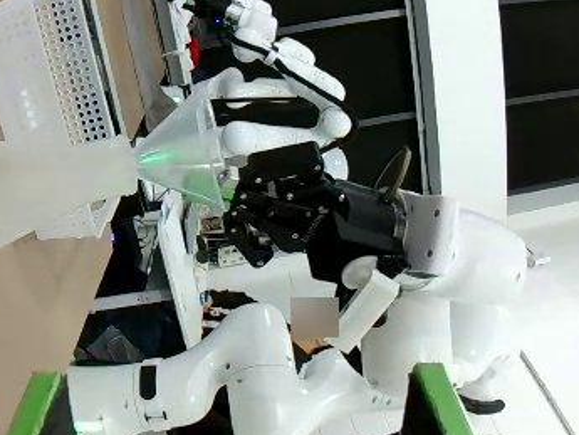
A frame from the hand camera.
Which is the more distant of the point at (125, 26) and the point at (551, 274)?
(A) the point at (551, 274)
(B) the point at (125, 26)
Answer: (A) the point at (551, 274)
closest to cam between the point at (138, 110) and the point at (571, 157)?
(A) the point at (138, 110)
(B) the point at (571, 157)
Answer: (A) the point at (138, 110)
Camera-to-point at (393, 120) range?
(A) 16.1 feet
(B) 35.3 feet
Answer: (A) 16.1 feet
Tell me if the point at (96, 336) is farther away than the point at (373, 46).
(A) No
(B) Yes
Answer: (A) No
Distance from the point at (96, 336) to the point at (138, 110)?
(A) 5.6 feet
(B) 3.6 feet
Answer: (B) 3.6 feet
